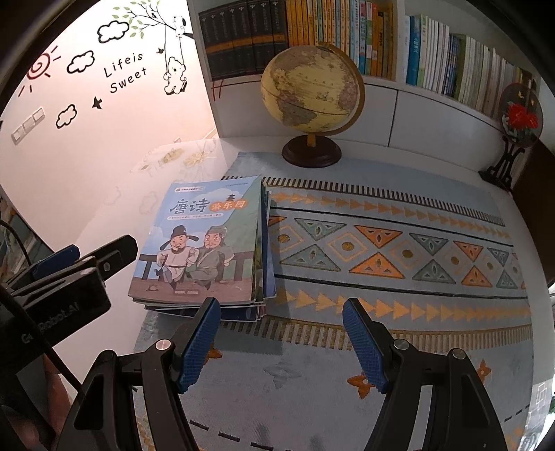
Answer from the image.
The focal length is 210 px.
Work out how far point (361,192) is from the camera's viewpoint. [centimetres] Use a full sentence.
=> Point (361,192) is at a depth of 37.5cm.
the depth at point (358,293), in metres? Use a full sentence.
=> Along the camera's viewing axis, point (358,293) is 0.263m out.
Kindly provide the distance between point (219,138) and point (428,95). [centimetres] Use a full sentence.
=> Going straight from point (219,138) to point (428,95) covers 60.2cm.
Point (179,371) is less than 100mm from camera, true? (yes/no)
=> yes
